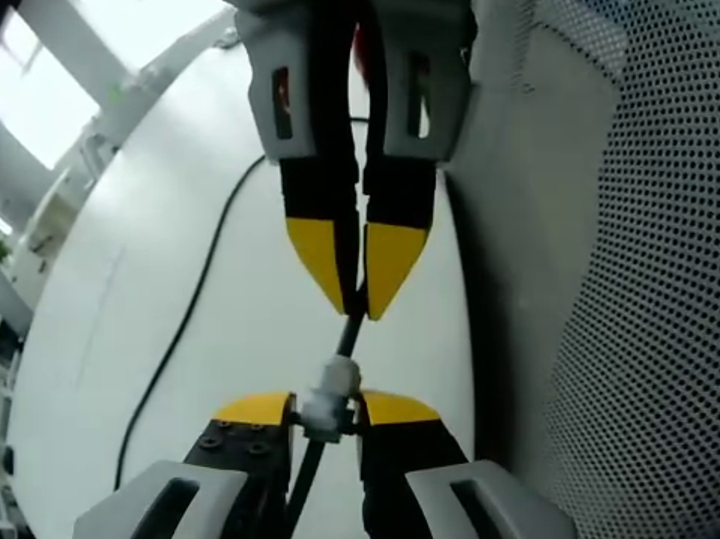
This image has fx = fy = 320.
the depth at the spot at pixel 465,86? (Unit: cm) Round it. Roughly 8 cm from the viewpoint.
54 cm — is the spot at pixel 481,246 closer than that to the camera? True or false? true
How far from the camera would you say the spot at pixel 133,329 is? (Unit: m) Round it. Close to 0.35 m.
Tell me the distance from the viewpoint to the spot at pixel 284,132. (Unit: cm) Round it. Around 10 cm.
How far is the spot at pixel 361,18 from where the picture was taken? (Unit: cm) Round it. Approximately 9 cm.
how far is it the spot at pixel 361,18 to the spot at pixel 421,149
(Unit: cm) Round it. It comes to 5 cm.
